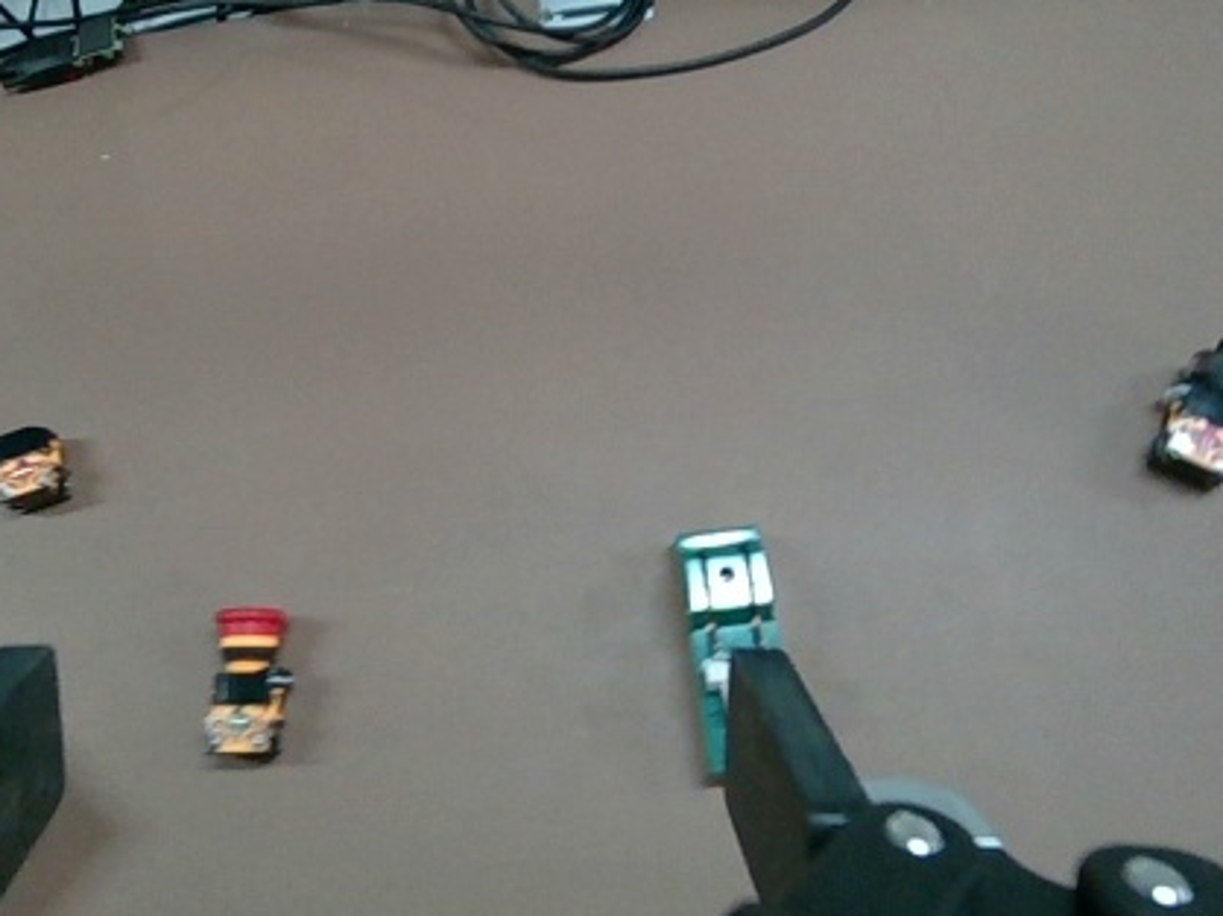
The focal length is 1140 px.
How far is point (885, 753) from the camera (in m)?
0.562
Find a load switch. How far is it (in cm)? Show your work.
Pixel: (727, 621)
Opposite edges: (691, 656), (781, 644)
Size in the image = √((781 − 691)² + (656 − 644)²) = 91 px
Actual size ≈ 4.5 cm
Depth = focal length × actual size ÷ size in the image = 1140 × 4.5 ÷ 91 = 56.4 cm
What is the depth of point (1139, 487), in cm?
59.9
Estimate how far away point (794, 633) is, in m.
0.593
